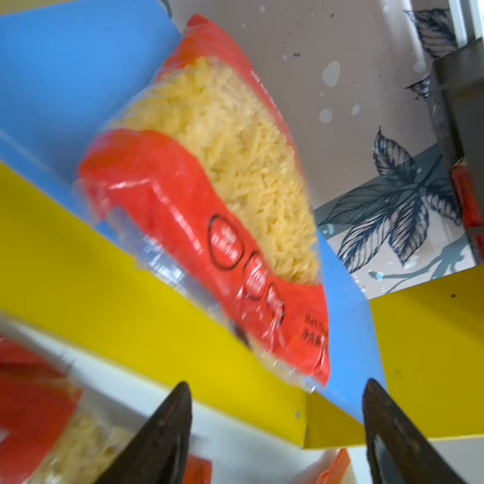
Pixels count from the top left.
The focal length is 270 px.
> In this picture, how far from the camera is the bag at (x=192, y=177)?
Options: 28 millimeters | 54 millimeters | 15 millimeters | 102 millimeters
102 millimeters
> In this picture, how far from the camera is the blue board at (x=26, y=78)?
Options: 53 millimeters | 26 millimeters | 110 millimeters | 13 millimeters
110 millimeters
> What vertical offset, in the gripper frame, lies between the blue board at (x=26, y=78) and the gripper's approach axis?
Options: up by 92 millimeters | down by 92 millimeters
up by 92 millimeters
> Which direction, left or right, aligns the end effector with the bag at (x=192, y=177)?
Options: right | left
left
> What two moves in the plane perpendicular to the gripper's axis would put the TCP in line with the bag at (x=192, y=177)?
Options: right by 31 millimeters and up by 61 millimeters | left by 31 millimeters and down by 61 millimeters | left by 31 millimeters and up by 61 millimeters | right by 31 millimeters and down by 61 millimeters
left by 31 millimeters and up by 61 millimeters
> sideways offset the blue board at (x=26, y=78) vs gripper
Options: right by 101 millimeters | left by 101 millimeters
left by 101 millimeters
